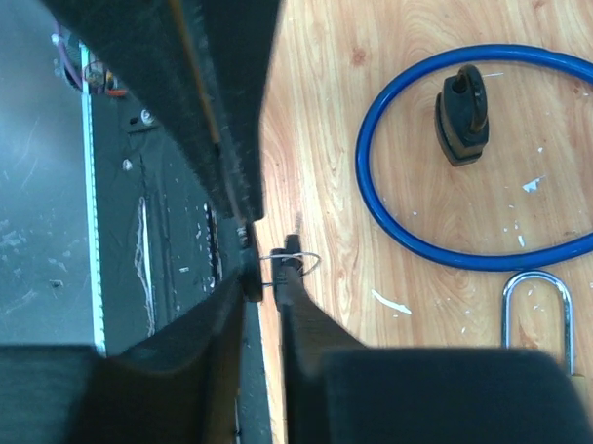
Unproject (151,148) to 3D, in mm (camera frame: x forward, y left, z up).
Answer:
(397, 139, 71)

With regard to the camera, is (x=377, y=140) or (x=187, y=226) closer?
(x=377, y=140)

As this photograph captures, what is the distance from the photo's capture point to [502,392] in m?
0.033

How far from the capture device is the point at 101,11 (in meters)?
0.063

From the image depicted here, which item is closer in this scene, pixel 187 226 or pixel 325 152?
pixel 325 152

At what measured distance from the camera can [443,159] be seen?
0.337 meters

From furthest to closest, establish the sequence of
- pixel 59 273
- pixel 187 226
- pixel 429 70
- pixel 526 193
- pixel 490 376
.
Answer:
pixel 59 273
pixel 187 226
pixel 429 70
pixel 526 193
pixel 490 376

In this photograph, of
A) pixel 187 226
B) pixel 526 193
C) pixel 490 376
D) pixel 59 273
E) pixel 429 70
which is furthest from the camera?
pixel 59 273

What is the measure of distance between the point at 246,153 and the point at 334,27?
31.7 centimetres

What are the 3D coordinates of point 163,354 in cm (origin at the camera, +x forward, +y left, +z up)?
(7.2, 2.3, -2.3)

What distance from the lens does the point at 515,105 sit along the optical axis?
32.8 cm

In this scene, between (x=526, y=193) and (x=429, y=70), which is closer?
(x=526, y=193)

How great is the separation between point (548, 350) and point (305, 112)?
263mm

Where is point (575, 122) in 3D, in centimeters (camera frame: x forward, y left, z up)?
(31.6, -20.7, 7.4)

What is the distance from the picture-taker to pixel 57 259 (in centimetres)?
41.2

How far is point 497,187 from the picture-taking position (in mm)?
325

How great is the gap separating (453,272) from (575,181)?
0.359ft

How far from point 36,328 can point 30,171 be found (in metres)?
0.164

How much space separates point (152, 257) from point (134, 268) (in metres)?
0.021

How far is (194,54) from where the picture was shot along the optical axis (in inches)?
2.94

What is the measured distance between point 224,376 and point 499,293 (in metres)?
0.284

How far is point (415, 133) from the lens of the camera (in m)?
0.344

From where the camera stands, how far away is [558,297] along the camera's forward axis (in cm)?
30.7
